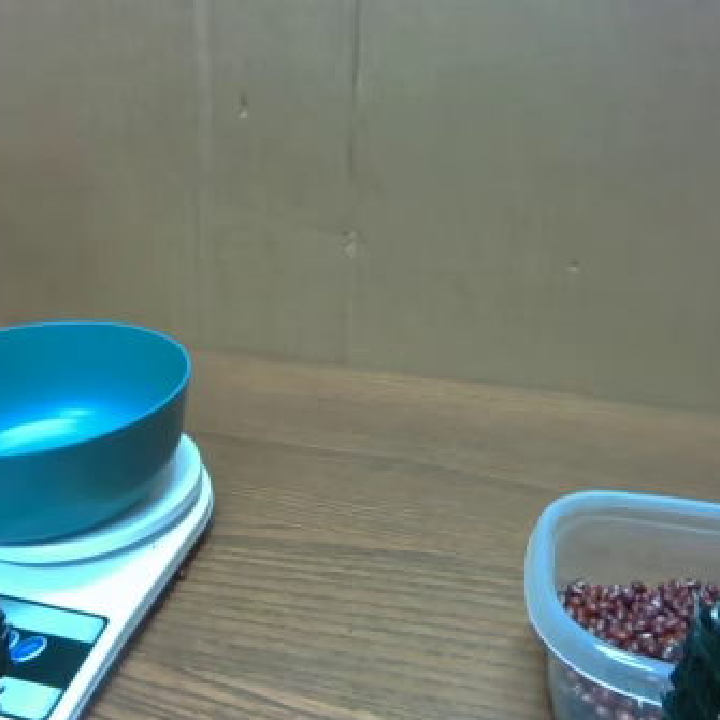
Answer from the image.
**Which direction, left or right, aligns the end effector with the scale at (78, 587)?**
left

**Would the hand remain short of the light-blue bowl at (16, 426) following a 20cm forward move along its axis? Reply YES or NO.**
YES

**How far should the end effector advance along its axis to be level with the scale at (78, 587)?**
about 19.5cm

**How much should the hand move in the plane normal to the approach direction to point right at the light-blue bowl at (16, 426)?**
20.9cm left; 13.3cm down

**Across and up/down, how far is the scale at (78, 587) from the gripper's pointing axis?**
13.2cm left; 16.0cm down

